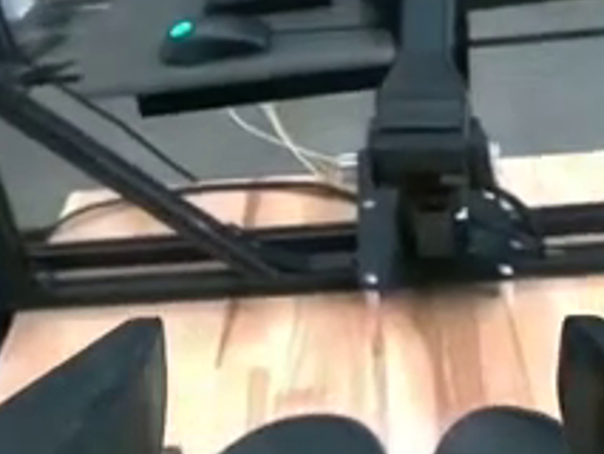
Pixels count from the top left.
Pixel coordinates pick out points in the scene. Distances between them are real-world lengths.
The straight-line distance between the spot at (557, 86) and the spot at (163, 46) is 199.9 cm.
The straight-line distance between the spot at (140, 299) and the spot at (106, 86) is 31.4 cm.
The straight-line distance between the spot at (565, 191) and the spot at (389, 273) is 20.4 cm.
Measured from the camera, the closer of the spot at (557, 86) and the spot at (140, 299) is the spot at (140, 299).
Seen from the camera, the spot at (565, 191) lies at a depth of 83.0 cm.
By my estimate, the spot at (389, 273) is 73.7 cm from the camera.
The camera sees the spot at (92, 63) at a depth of 104.4 cm.
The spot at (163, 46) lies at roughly 102.0 cm from the camera.
